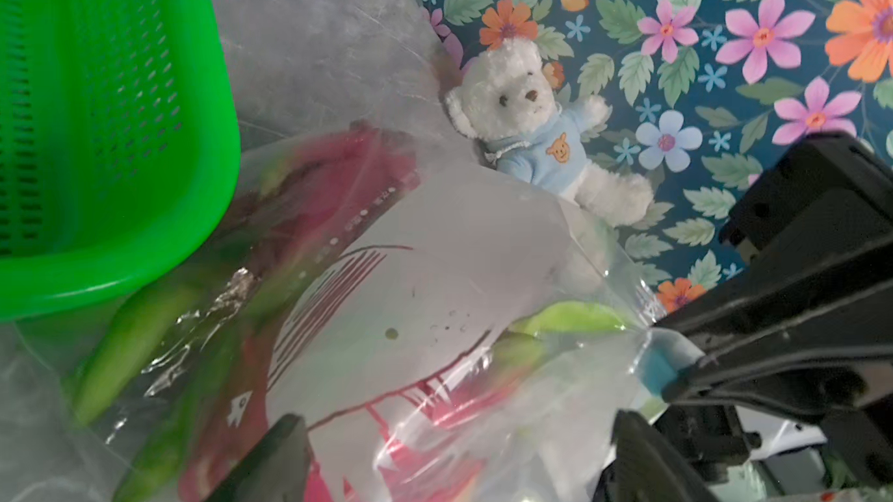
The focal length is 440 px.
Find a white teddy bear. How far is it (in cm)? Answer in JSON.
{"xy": [505, 110], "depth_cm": 53.3}
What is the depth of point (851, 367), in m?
0.121
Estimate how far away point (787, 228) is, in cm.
13.3
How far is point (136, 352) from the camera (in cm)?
17.5
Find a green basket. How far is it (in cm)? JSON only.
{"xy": [54, 128], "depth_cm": 23.1}
